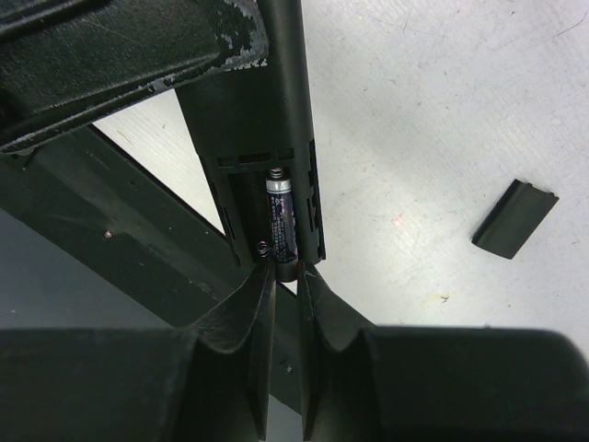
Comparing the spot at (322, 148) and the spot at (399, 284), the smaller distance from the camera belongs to the spot at (322, 148).
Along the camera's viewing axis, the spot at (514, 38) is 23 cm out.
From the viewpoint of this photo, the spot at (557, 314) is 34 cm away.
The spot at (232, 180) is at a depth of 13 cm.
